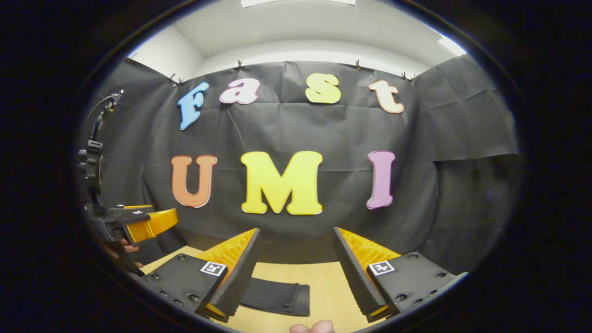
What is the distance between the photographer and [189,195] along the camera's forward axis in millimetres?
698

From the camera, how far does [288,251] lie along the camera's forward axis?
68.2cm

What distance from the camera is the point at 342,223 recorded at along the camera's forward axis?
0.671 meters

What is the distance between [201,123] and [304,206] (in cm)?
81.8

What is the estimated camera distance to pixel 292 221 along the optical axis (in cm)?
67.0

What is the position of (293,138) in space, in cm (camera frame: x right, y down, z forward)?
(-1.7, -18.6, 75.5)

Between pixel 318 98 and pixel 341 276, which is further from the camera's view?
pixel 318 98

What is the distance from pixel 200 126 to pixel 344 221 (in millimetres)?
1019

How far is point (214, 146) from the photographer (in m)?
0.760

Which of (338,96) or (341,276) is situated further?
(338,96)

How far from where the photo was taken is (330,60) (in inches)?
39.49

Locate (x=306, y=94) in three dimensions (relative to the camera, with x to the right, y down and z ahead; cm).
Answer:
(6.4, -54.7, 84.1)

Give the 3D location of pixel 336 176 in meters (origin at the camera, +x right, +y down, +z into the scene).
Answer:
(0.191, 0.034, 0.708)

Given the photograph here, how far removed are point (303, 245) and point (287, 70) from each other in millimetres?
1285

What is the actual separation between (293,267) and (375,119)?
1102 mm

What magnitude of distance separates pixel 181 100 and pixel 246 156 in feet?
2.605

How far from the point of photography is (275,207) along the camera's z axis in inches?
26.63

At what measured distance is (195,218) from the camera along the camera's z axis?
0.693 metres

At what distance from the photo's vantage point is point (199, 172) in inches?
28.78

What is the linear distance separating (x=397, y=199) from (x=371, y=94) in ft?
2.725
